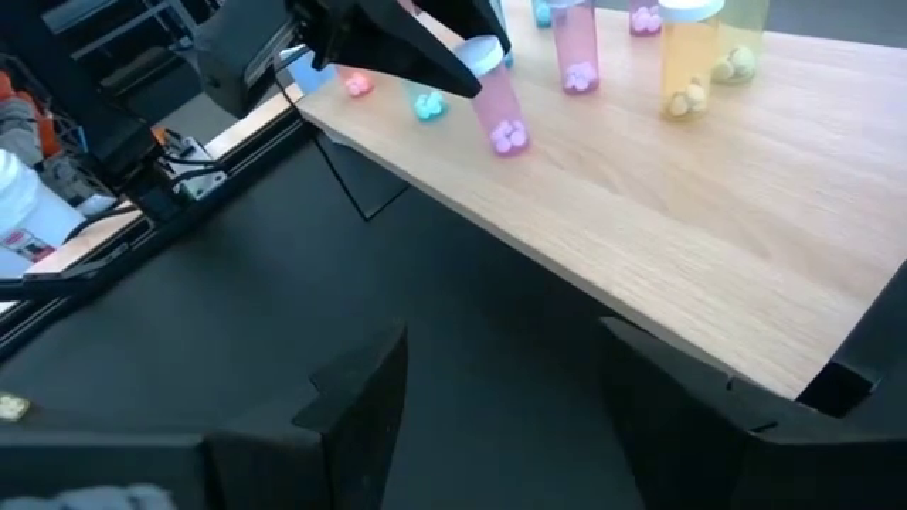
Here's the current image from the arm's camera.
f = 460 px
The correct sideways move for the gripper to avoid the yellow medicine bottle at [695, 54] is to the left.
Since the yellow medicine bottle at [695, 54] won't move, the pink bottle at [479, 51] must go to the right in the image to meet it.
